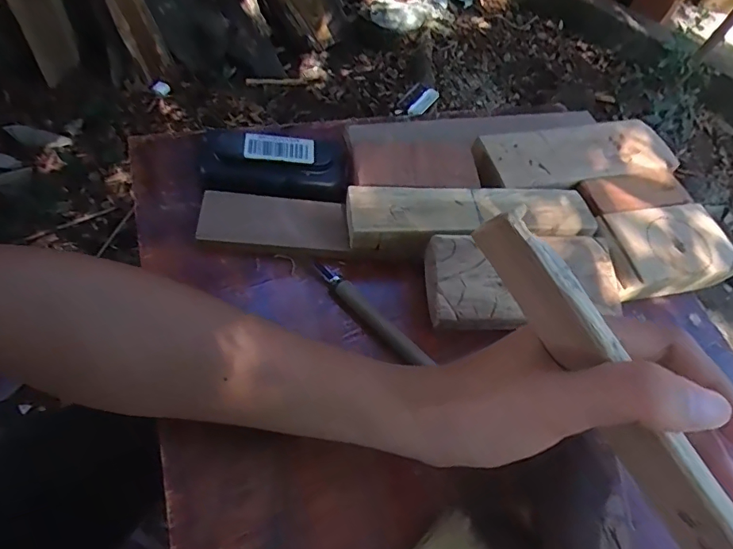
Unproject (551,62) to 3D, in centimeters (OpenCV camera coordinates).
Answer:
(86.8, -99.4, 229.9)

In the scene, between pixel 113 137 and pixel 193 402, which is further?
pixel 113 137

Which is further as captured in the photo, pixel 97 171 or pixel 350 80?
pixel 350 80

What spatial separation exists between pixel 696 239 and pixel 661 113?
2.04 m

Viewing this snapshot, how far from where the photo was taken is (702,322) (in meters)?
0.38

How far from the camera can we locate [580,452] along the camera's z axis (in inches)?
10.70

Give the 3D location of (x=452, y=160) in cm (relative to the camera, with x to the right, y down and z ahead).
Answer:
(6.6, -8.7, 37.3)

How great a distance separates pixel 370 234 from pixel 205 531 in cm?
19.6

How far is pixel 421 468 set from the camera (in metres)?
0.28

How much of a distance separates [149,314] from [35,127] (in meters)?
1.96

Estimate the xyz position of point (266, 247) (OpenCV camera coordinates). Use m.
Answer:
(-0.068, -0.018, 0.337)

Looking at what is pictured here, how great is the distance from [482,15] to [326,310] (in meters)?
2.67

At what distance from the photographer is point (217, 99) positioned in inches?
72.04

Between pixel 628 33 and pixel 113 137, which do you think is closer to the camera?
pixel 113 137

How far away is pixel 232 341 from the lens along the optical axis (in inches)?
9.44

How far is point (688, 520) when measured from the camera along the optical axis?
0.19 meters

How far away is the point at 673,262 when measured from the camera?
1.158 ft

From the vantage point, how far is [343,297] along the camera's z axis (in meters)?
0.33

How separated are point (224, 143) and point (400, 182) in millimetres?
130

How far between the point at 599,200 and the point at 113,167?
5.020 ft

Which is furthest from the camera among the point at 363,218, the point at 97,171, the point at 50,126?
the point at 50,126

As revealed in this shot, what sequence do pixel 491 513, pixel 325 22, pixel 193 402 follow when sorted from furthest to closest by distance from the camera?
pixel 325 22 → pixel 491 513 → pixel 193 402

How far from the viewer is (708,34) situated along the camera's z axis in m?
2.05
